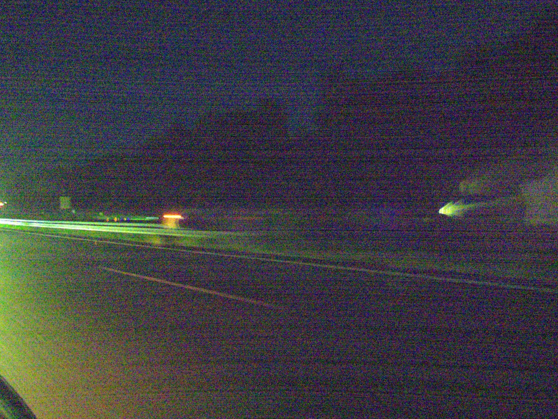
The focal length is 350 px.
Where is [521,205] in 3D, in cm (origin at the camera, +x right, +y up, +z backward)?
(1840, 29, -2683)

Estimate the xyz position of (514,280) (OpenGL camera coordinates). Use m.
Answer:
(4.93, -1.44, -7.40)

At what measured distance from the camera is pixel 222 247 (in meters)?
14.4

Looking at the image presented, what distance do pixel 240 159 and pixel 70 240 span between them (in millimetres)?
31604

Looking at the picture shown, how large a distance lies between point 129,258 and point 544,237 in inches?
471

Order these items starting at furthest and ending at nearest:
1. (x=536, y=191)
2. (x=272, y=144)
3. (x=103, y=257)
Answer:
(x=272, y=144) → (x=536, y=191) → (x=103, y=257)

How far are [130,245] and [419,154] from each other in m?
27.6

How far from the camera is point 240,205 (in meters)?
49.1

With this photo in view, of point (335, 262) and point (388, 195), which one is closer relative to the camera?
point (335, 262)

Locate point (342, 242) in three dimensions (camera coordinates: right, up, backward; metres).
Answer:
(2.01, -1.02, -11.14)

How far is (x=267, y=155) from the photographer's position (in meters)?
44.8

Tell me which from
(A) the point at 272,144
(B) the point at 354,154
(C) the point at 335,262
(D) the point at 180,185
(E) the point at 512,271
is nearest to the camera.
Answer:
(E) the point at 512,271

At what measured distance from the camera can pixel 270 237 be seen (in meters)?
13.0

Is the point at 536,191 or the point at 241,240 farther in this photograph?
the point at 536,191

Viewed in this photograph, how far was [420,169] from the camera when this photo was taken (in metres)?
31.9

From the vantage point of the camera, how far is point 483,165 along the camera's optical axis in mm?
29789

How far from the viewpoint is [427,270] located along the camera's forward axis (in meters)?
8.86

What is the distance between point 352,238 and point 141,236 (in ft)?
41.9

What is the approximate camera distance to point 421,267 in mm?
9213

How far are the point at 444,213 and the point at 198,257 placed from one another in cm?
2486

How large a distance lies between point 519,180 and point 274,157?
24.8 m

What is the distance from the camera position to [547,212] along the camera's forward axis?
84.0 feet

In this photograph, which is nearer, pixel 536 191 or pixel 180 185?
pixel 536 191
